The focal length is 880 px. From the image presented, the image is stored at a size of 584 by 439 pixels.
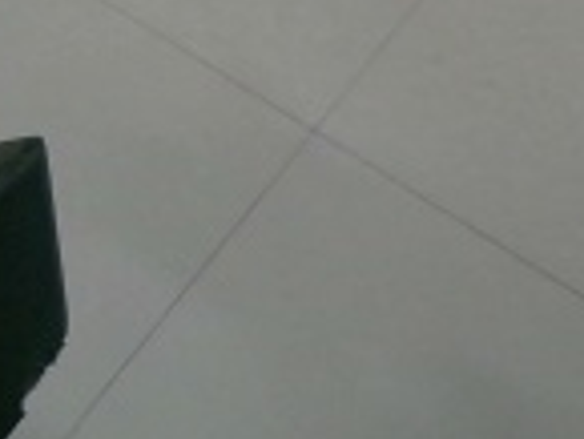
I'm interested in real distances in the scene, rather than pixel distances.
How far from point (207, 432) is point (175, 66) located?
0.08 m

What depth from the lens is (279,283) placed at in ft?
0.59

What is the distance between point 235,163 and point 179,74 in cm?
2.7

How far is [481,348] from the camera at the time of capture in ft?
0.55

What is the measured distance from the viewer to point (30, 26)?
217mm

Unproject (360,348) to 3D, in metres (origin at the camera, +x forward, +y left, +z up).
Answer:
(0.173, -0.014, -0.025)

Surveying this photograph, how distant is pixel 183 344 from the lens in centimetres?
18.1

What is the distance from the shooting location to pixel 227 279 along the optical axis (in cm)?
18.4

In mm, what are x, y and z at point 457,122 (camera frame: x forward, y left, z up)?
(186, -36, 21)

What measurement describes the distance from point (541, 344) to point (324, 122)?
66 mm

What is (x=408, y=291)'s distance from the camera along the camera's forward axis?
175mm

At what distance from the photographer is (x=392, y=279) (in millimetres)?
177

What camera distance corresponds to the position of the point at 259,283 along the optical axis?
0.597 ft

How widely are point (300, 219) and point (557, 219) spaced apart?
0.05m

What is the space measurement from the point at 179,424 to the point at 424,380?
0.05 m

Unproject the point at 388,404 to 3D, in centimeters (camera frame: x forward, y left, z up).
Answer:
(16.9, -1.9, -3.5)

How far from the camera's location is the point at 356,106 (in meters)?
0.19

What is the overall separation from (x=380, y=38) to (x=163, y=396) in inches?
3.53
